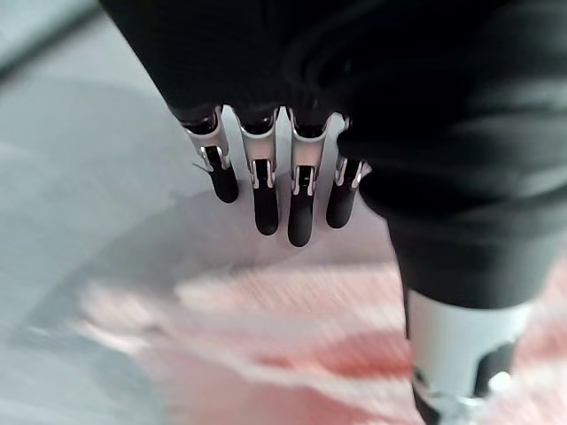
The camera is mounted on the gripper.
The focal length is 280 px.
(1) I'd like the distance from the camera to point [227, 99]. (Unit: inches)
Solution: 3.3 in
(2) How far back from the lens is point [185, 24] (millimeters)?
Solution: 62 mm
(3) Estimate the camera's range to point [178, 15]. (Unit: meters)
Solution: 0.060 m
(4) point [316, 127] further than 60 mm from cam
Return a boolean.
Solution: true
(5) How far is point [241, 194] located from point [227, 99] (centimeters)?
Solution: 9.7 cm
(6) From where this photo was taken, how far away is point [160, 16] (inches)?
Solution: 2.4 in
